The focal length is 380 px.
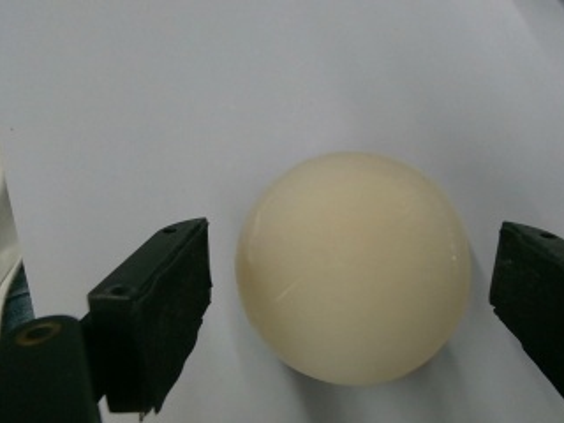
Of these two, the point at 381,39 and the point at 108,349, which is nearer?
the point at 108,349

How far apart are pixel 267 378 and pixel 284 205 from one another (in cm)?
6.1

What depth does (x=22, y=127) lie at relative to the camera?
16.0cm

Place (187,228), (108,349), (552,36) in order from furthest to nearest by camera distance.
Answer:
1. (552,36)
2. (187,228)
3. (108,349)

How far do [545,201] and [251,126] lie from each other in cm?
11.1

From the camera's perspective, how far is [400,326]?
0.324 ft

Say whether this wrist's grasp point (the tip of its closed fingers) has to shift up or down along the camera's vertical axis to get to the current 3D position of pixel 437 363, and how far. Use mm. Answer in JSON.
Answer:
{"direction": "down", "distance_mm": 44}

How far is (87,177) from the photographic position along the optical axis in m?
0.153

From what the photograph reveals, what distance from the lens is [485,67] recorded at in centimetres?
14.2

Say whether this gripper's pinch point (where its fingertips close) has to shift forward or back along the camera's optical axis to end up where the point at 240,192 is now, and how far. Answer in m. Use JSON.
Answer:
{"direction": "forward", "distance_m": 0.033}

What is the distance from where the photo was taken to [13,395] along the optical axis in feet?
0.167

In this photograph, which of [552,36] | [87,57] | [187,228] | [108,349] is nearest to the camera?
[108,349]

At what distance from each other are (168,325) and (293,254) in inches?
1.66

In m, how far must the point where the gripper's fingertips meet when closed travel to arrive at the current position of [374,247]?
0.012

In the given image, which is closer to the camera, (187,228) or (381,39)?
(187,228)

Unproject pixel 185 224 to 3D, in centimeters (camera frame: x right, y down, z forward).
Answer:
(-2.2, 0.3, 9.1)

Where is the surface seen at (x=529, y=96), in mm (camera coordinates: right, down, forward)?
(94, -44, 138)

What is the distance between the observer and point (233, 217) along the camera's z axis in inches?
5.60

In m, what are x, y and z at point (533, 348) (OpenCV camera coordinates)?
(0.052, 0.028, 0.074)

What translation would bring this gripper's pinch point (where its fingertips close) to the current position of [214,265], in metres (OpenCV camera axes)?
(-0.042, 0.013, 0.028)

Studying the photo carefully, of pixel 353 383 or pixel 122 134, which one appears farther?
pixel 122 134

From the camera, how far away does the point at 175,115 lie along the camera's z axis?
6.08 inches

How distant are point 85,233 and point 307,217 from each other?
90mm

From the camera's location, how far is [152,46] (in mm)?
163

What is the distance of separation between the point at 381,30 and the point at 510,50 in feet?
0.167

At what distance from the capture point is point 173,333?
2.94 inches
